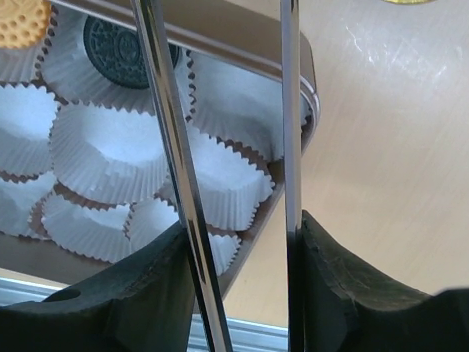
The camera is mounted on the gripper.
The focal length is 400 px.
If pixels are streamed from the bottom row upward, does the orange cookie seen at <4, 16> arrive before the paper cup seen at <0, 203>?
no

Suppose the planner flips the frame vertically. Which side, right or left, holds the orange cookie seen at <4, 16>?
left

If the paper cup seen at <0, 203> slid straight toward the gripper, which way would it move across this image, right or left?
right

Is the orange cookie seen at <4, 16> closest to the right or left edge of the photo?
left

